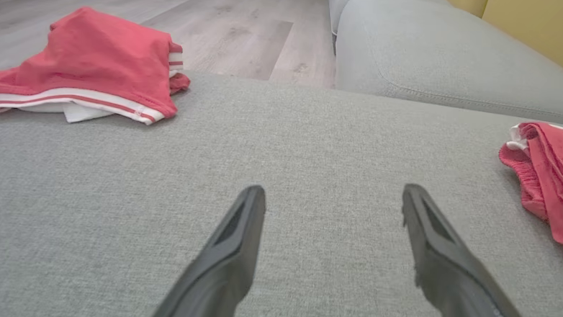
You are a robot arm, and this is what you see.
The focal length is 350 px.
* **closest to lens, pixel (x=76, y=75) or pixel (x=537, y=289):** pixel (x=537, y=289)
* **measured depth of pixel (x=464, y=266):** 7 centimetres
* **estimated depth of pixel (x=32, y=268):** 20 centimetres
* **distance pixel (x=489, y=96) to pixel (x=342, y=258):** 54 centimetres
